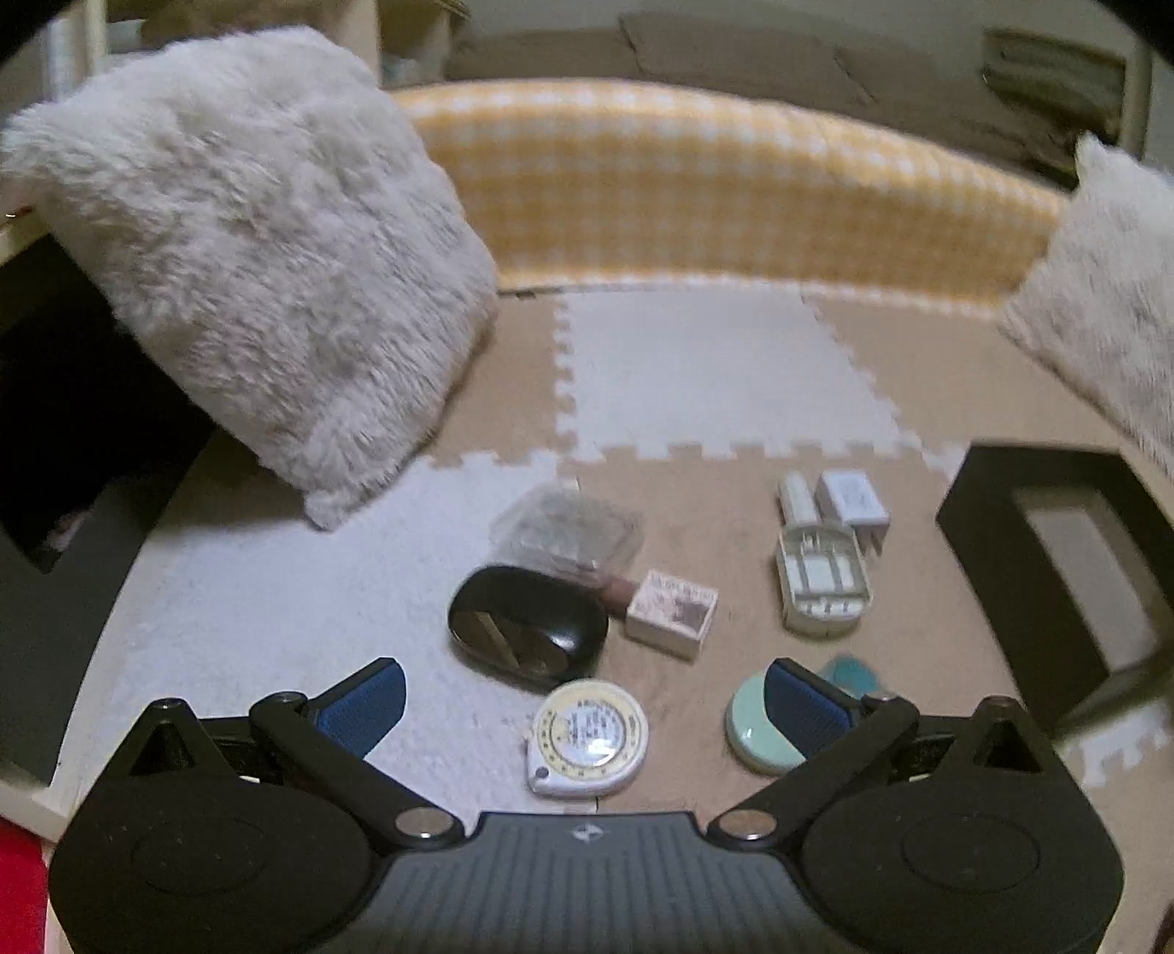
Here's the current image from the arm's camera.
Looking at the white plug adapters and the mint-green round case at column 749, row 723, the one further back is the white plug adapters.
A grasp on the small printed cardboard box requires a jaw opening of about 0.041 meters.
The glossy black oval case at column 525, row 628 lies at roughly 0.250 meters from the camera.
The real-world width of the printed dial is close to 0.053 meters.
